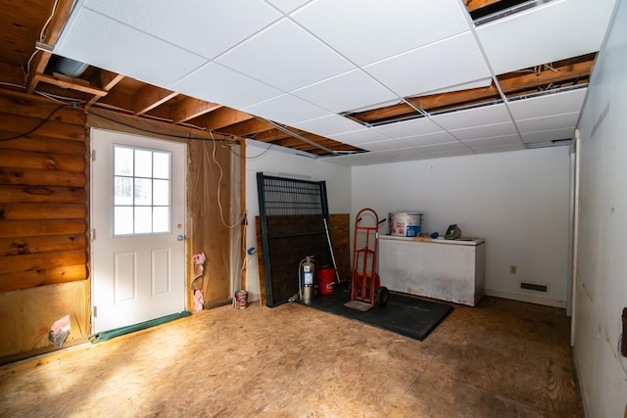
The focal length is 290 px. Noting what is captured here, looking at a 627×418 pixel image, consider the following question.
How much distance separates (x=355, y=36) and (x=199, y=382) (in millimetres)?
2703

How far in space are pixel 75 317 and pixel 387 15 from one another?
144 inches

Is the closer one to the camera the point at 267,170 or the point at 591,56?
the point at 591,56

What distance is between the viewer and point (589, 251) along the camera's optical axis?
1959mm

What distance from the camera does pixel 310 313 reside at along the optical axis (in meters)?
3.81

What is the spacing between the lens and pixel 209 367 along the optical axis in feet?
8.30

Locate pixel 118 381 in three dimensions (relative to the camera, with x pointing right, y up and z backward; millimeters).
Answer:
(-1576, -1390, -2326)

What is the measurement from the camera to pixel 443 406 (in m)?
2.04

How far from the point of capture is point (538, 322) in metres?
3.49

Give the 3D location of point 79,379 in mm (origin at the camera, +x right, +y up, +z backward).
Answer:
(-1904, -1389, -2352)

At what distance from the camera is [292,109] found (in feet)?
9.05

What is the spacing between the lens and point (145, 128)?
331cm

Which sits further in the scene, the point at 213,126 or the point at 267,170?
the point at 267,170

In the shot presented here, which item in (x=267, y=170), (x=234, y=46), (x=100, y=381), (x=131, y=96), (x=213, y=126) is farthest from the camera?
(x=267, y=170)

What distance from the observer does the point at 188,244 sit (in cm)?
369

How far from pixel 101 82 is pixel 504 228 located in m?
5.32

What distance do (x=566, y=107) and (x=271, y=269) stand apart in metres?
3.72

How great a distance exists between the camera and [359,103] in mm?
2568

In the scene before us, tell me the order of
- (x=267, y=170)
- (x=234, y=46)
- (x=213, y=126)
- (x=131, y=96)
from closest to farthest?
(x=234, y=46)
(x=131, y=96)
(x=213, y=126)
(x=267, y=170)

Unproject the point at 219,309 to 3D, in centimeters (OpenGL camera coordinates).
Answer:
(-126, -136, -388)

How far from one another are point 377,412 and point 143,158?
11.2 ft

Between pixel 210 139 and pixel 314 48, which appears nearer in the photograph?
pixel 314 48

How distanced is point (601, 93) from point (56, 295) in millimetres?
4483
